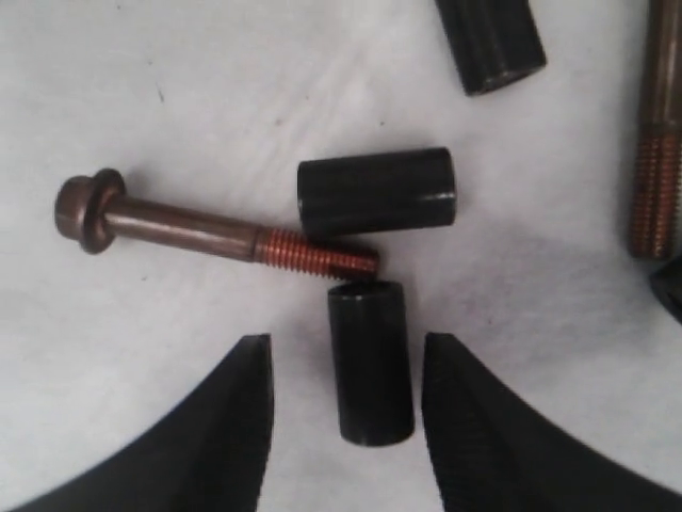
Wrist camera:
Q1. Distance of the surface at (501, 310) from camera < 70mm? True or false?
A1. False.

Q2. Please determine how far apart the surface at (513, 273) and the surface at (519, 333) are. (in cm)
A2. Approximately 1.4cm.

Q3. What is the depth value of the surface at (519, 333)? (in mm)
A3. Approximately 123mm.

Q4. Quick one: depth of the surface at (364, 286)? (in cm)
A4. Approximately 11.8cm.

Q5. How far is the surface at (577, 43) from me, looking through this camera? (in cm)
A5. Approximately 11.7cm.

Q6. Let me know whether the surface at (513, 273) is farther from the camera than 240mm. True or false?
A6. False.

